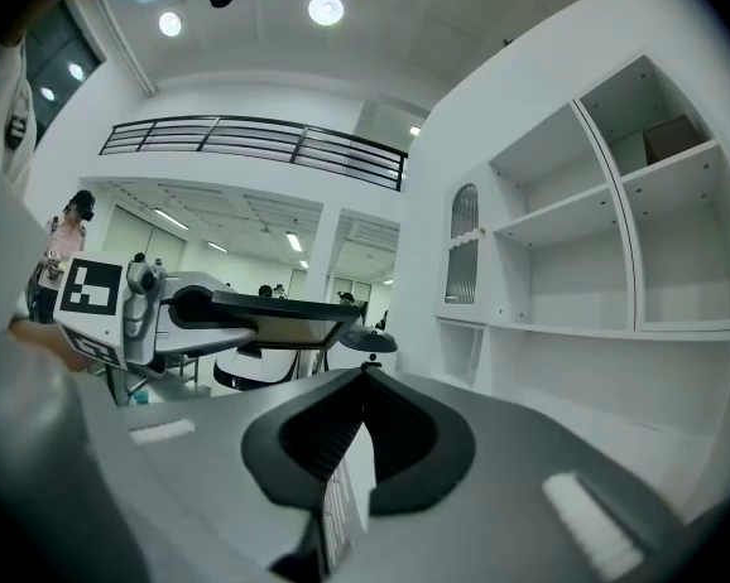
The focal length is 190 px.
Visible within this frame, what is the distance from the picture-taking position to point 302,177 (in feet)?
7.496

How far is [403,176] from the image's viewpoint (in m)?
2.788

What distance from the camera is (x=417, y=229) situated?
6.474ft

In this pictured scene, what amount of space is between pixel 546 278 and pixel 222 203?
185.93 inches

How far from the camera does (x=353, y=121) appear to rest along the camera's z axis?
2880mm

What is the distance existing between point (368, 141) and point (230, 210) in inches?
120.54

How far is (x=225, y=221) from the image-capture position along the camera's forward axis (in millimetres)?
3832

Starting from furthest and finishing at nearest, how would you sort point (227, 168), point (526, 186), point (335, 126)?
point (335, 126) → point (227, 168) → point (526, 186)

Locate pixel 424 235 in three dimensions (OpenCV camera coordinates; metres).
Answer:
(0.586, -0.545, 1.762)

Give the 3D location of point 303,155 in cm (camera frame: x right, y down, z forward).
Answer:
(-94.6, -205.4, 243.8)

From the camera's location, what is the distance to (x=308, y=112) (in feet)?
8.841

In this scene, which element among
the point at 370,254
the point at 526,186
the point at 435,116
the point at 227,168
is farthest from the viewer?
the point at 370,254

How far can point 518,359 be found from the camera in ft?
2.086

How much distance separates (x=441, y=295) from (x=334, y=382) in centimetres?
88.4

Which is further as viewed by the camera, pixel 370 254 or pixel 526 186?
pixel 370 254

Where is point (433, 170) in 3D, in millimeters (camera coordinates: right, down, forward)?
(722, -1256, 1710)

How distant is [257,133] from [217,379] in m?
3.525

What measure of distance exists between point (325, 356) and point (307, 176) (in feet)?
7.521

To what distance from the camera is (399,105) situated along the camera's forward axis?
2765mm

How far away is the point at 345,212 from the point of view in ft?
8.152

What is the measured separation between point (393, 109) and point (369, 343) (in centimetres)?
433.5

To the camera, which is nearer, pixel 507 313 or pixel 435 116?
pixel 507 313
